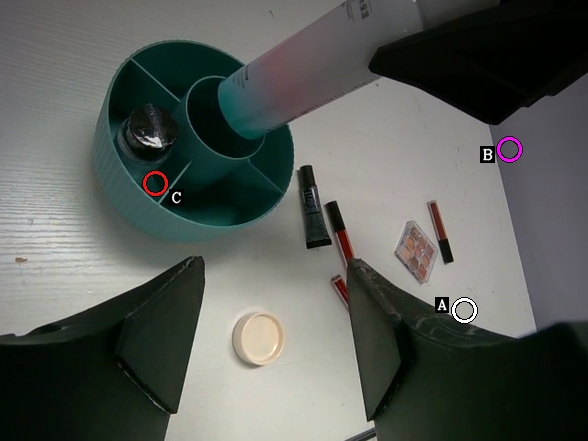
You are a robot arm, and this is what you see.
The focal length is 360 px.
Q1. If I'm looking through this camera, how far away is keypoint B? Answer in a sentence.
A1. From where the picture was taken, keypoint B is about 0.819 m away.

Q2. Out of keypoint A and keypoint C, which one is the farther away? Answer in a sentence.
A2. Ranking keypoint A and keypoint C by depth, the farther comes out as keypoint A.

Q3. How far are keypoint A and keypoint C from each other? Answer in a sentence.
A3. The distance separating keypoint A and keypoint C is roughly 0.524 m.

